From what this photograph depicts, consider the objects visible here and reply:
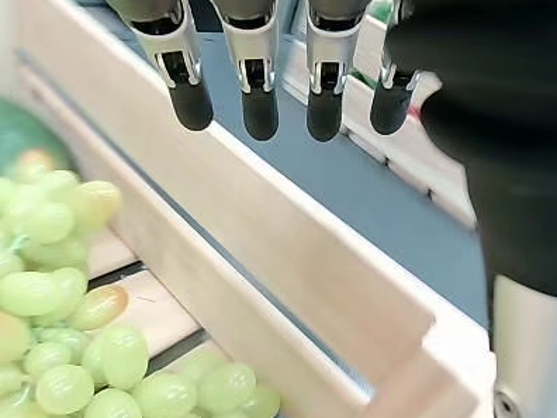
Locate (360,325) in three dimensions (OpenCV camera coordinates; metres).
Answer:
(0.035, 0.050, 0.180)

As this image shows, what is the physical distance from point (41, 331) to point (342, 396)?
14.7cm

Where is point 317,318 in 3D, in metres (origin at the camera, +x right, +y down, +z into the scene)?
(0.018, 0.051, 0.200)

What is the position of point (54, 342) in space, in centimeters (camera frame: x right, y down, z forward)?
(-10.6, 6.4, 21.1)

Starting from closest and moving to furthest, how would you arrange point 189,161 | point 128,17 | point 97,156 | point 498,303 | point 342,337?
point 498,303 < point 128,17 < point 342,337 < point 189,161 < point 97,156

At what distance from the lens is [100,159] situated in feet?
1.051

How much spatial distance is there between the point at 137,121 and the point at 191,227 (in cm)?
7.1

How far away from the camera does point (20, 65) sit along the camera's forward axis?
38.1 centimetres

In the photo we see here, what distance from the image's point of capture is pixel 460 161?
0.061 m

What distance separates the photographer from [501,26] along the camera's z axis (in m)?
0.050

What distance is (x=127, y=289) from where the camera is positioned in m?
0.297

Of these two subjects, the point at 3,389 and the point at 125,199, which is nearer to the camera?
the point at 3,389

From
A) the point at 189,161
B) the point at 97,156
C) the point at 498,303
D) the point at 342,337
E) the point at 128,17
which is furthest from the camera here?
the point at 97,156

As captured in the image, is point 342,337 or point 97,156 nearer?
point 342,337

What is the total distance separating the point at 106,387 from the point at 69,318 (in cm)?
4.5

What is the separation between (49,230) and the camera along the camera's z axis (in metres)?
0.240

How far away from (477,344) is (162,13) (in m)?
0.142

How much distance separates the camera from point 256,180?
0.215 metres

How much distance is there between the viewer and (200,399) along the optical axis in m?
0.214

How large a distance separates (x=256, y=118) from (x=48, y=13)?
21.9 cm

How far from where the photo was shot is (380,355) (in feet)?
0.574
